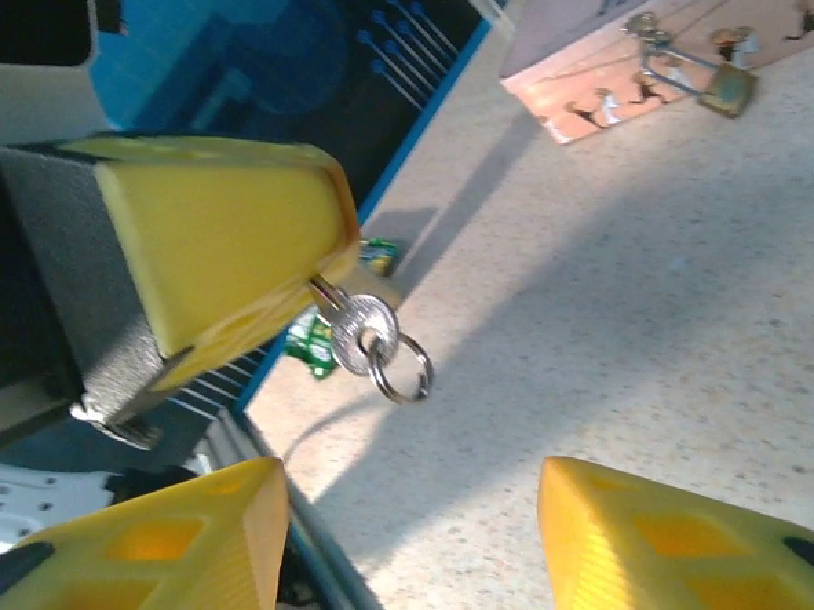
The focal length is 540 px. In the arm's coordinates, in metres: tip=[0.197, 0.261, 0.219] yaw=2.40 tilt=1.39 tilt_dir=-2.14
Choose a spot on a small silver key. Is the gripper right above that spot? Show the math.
Small silver key: pixel (358, 328)
Spot straight below the gripper: below the picture
Gap right in the picture: about 0.004 m
Gap up in the picture: about 0.022 m
Picture right, in the arm's axes = (cos(yaw), sin(yaw)) = (cos(2.40), sin(2.40)) = (-0.737, 0.675)
Picture up, in the arm's axes = (-sin(yaw), cos(yaw)) = (-0.675, -0.737)
Move = gap right * picture right + gap up * picture up = 0.004 * (-0.737, 0.675) + 0.022 * (-0.675, -0.737) = (-0.018, -0.014) m
Target = tip + move = (0.197, 0.261) + (-0.018, -0.014) = (0.179, 0.247) m
Distance to move = sqrt((-0.018)^2 + (-0.014)^2) = 0.023 m
Lined up (within 0.02 m)? 0.023 >= 0.02, so no
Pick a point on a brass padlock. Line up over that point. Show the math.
Brass padlock: pixel (727, 86)
Spot straight below the gripper: below the picture
Gap right in the picture: about 0.122 m
Gap up in the picture: about 0.311 m
Picture right, in the arm's axes = (cos(yaw), sin(yaw)) = (cos(2.40), sin(2.40)) = (-0.737, 0.675)
Picture up, in the arm's axes = (-sin(yaw), cos(yaw)) = (-0.675, -0.737)
Move = gap right * picture right + gap up * picture up = 0.122 * (-0.737, 0.675) + 0.311 * (-0.675, -0.737) = (-0.300, -0.147) m
Target = tip + move = (0.197, 0.261) + (-0.300, -0.147) = (-0.103, 0.114) m
Distance to move = sqrt((-0.300)^2 + (-0.147)^2) = 0.334 m
Lined up already (within 0.02 m)? 0.334 >= 0.02, so no
